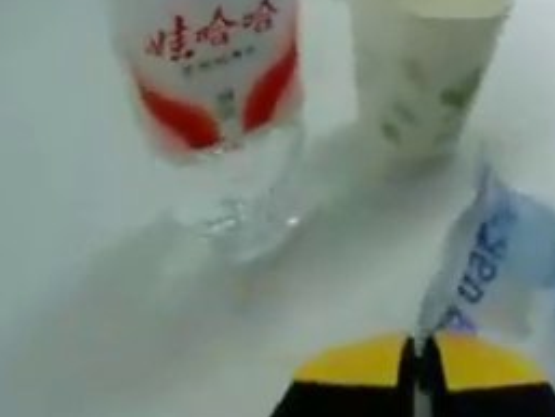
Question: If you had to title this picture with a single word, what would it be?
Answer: Tabletop

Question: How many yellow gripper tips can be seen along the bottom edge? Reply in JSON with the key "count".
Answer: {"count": 2}

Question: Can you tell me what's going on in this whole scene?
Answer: A clear bottle with a red-and-white label and a pale cup with green leaf prints stand on a white surface, with a pale plastic packet with blue lettering at the right. A black gripper with yellow tips reaches in from the bottom edge. The picture is rather blurry, and the objects cast soft shadows.

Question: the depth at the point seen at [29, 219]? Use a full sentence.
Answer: The camera sees the point seen at [29, 219] at a depth of 0.201 m.

